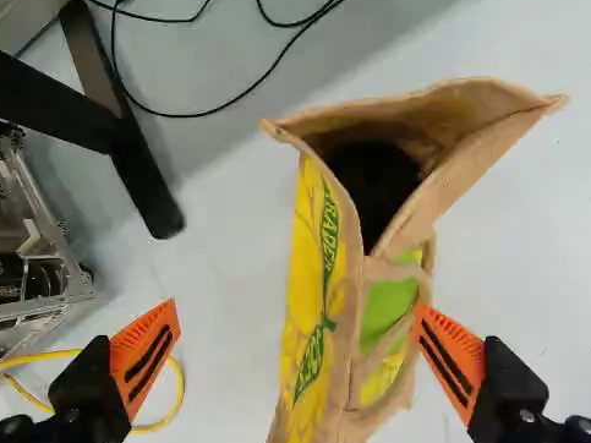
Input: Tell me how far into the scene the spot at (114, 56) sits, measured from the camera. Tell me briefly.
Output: That's 26.9 in.
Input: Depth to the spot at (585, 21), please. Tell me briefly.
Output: The camera is 18.4 in from the spot at (585, 21).
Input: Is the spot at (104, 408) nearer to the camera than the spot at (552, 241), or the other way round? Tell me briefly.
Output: The spot at (104, 408) is in front.
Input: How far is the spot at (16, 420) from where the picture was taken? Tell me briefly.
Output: The depth is 3.8 in.
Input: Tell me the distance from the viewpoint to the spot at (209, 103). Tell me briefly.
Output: Around 24.1 in.
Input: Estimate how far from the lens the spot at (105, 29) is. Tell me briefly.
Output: It's roughly 27.3 in from the lens.
